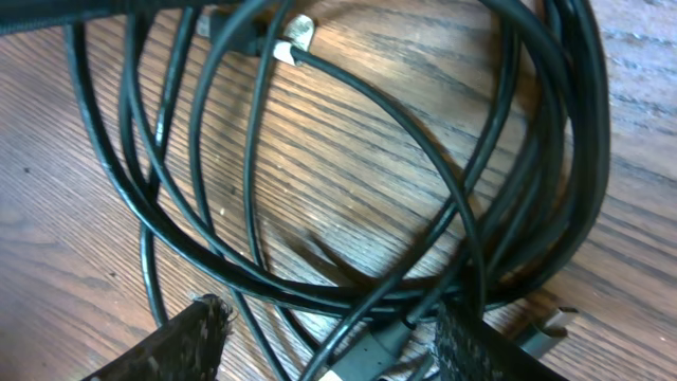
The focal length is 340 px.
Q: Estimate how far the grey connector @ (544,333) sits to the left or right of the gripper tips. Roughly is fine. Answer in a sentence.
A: I need to move sideways to line up with the grey connector @ (544,333), and the move is 0.06m to the right.
